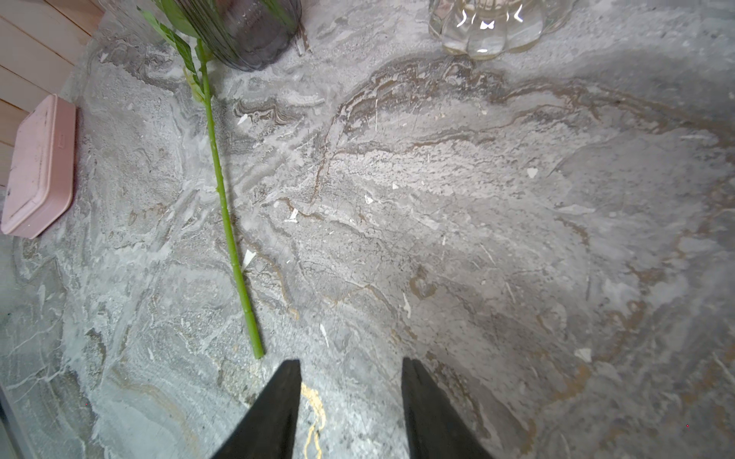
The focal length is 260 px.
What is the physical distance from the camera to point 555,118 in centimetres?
14.7

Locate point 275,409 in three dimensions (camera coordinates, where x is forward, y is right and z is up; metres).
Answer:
(0.069, -0.021, -0.046)

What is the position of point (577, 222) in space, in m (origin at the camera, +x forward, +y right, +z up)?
(0.131, 0.114, 0.002)

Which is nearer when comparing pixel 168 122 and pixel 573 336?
pixel 573 336

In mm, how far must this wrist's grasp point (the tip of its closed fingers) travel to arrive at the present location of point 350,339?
63

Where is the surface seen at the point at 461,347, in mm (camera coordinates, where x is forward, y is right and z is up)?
(135, 57, -59)

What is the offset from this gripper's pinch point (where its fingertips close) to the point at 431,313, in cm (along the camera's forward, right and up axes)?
(4.9, 4.3, 0.5)

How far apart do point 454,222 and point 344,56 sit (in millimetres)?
166

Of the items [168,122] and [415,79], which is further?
[168,122]

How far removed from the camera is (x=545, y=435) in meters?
0.12

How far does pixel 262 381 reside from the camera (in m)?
0.17

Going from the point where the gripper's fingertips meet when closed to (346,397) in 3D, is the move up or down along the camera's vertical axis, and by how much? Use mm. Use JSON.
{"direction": "down", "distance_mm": 42}

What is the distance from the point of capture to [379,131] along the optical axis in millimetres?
189

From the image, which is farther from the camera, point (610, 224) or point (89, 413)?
point (89, 413)

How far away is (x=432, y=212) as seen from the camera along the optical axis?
0.16 metres

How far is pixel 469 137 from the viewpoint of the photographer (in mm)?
162

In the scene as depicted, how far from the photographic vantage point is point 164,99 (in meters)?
0.32

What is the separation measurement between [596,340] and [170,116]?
1.352ft

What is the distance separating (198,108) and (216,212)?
0.439 ft

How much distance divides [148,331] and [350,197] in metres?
0.21

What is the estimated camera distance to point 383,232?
0.17 meters

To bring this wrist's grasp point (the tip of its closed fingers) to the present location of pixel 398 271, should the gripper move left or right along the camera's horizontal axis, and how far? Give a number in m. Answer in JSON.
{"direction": "right", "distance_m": 0.027}

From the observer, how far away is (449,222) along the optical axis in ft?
0.50

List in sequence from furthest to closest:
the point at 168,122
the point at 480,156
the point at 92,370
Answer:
the point at 168,122 → the point at 92,370 → the point at 480,156

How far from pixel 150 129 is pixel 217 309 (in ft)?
0.81

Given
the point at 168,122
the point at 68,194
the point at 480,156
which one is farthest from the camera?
the point at 68,194

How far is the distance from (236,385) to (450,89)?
241mm
